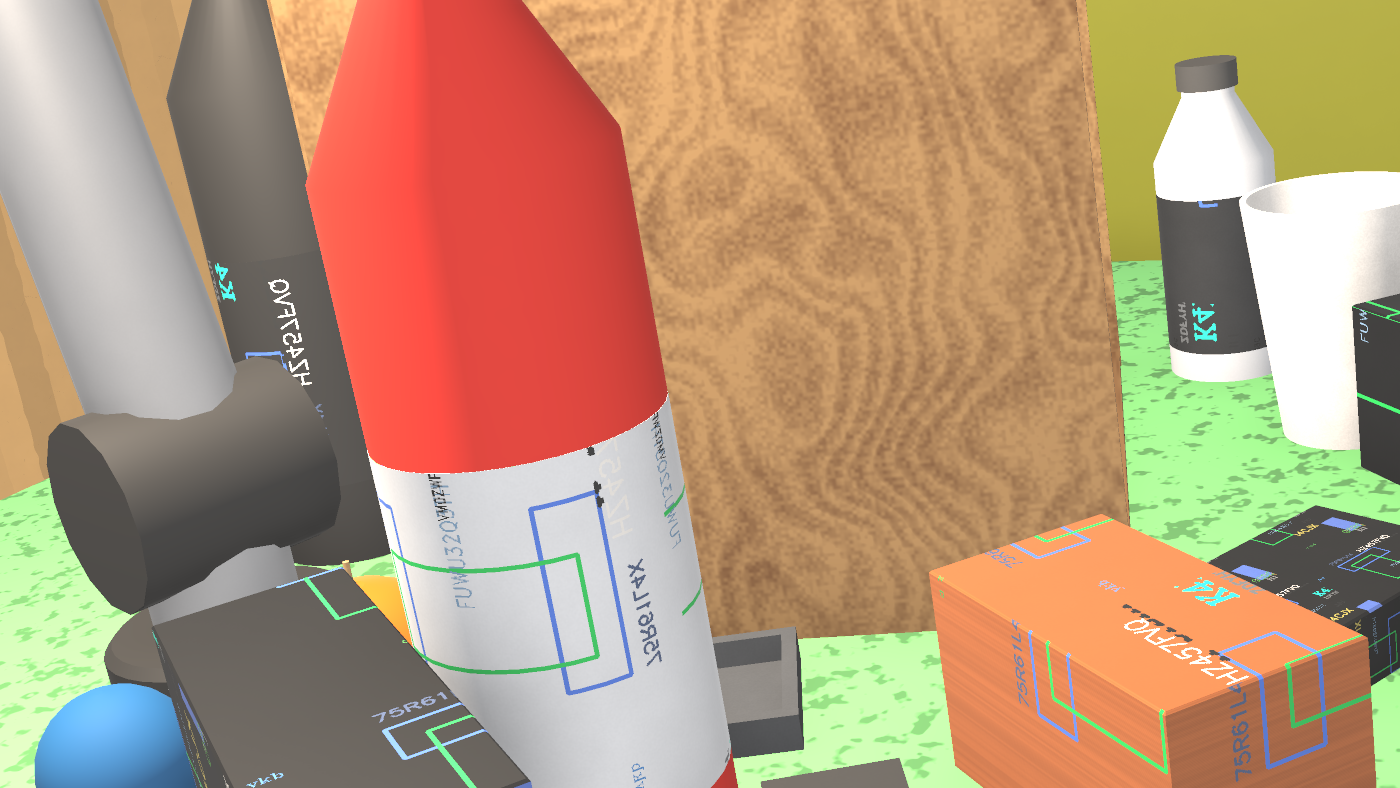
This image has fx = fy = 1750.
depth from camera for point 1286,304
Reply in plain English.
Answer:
77.7 centimetres from the camera.
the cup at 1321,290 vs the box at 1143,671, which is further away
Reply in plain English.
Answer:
The cup lies farther out.
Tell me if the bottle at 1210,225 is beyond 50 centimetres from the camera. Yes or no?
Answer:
Yes
